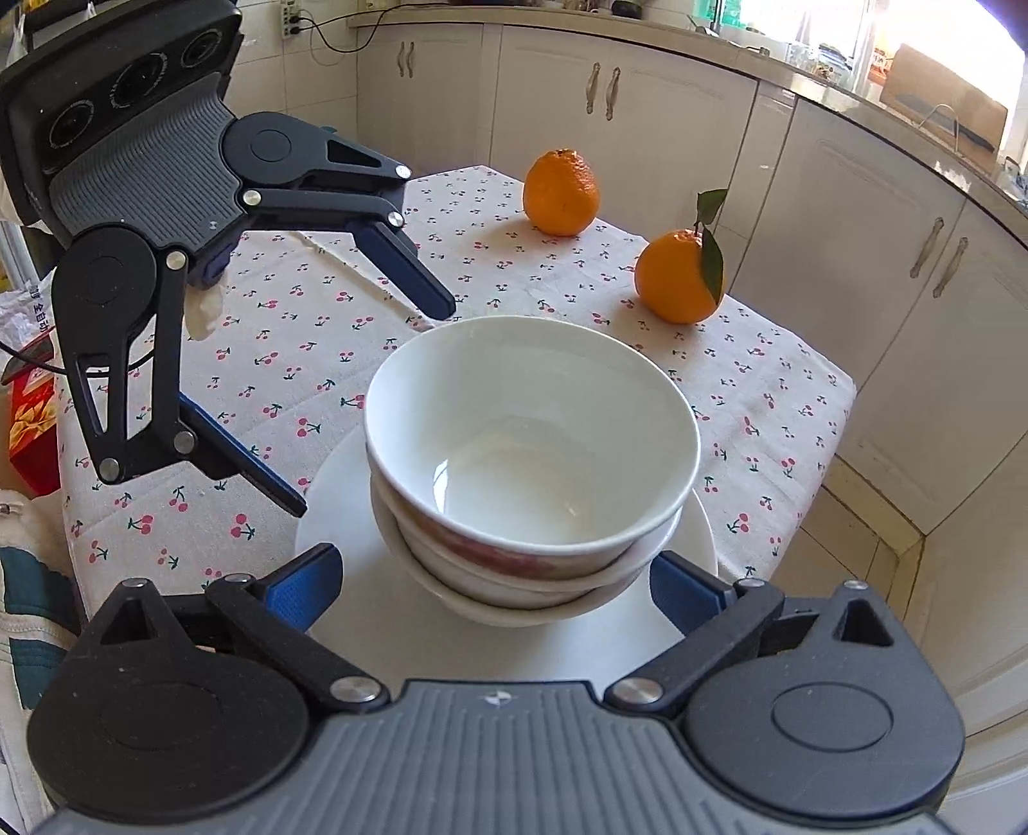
[request] Given the location of the small bowl at (x=533, y=436), what camera-frame translation (left/right, up/down, forward/back) would bring the plate at (x=383, y=624) to it? I need it in centimeters. Use signs: + is right and down and forward. Format: JSON
[reply] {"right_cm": 6.2, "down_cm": -8.0, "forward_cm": -1.1}
[request] Which way along the image's horizontal axis does the plate at (x=383, y=624) need to go to meet the orange at (x=562, y=193)? Reply with left or right. Format: JSON
[reply] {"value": "right"}
[request] To reach the orange at (x=562, y=193), which vertical direction in the picture must the plate at (x=383, y=624) travel? Format: JSON
[reply] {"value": "up"}
[request] Can you tell me if the small bowl at (x=533, y=436) is too wide for a gripper that opens to 4 cm? Format: JSON
[reply] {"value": true}
[request] to bring the small bowl at (x=533, y=436) to the orange at (x=562, y=193), closer to camera or farther from camera? Format: JSON
[reply] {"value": "farther"}
